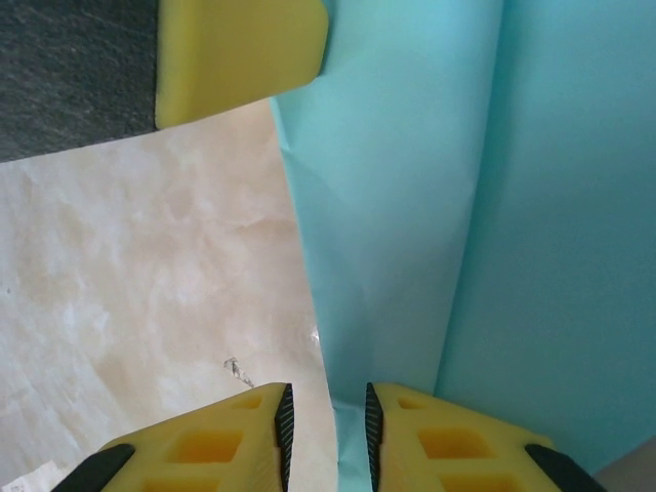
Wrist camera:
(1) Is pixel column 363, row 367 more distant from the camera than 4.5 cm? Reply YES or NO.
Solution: YES
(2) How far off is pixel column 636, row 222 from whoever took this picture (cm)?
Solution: 6.2 cm
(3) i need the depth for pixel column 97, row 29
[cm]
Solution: 5.0 cm
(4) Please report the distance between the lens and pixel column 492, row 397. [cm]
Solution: 7.8 cm
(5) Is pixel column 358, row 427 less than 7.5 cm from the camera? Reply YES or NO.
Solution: NO
